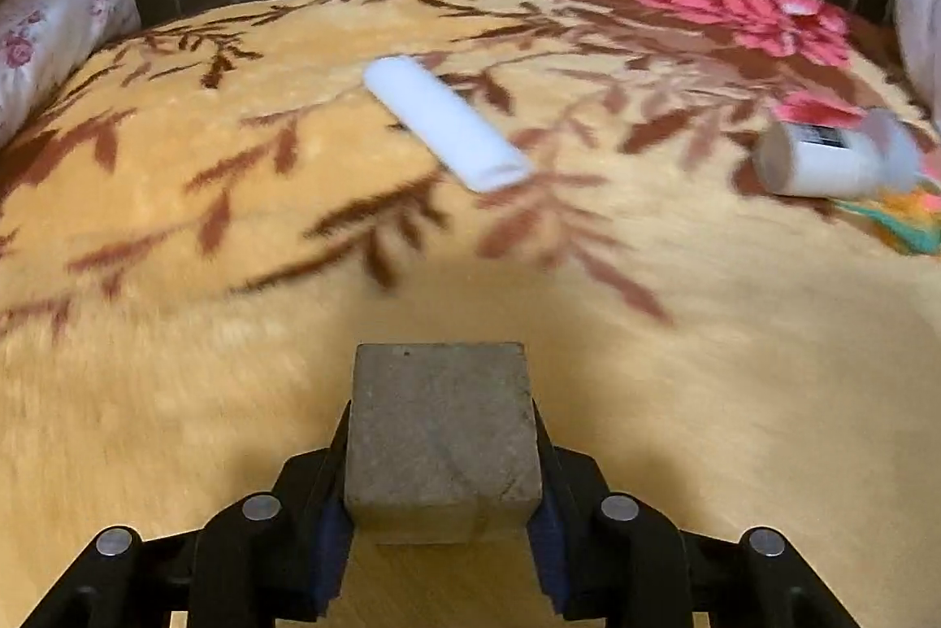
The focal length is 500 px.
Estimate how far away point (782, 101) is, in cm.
33.9
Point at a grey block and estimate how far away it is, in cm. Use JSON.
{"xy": [441, 462], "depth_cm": 8.5}
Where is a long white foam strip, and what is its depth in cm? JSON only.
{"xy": [450, 128], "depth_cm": 24.0}
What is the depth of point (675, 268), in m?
0.198
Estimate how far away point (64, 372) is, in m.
0.142
